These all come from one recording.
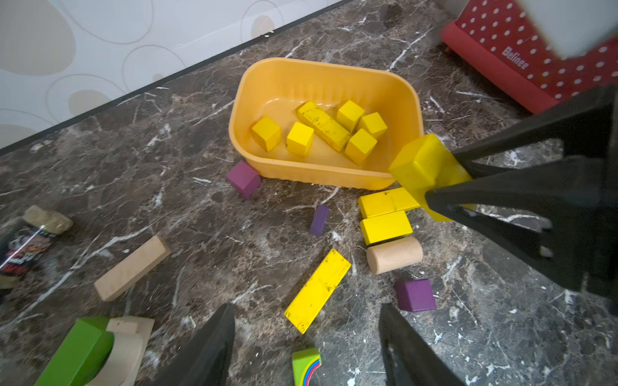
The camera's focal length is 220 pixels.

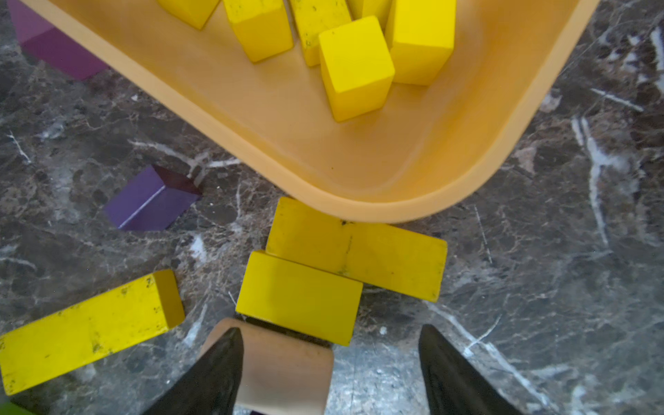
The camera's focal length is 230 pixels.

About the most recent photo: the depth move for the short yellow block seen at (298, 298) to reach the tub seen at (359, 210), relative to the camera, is closer
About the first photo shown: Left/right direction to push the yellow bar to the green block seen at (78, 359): left.
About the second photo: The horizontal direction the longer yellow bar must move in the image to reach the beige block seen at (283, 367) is left.
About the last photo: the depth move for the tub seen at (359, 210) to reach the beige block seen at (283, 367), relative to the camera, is farther
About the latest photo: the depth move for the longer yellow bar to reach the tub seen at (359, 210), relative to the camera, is closer
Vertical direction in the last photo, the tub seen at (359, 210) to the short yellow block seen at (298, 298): down.
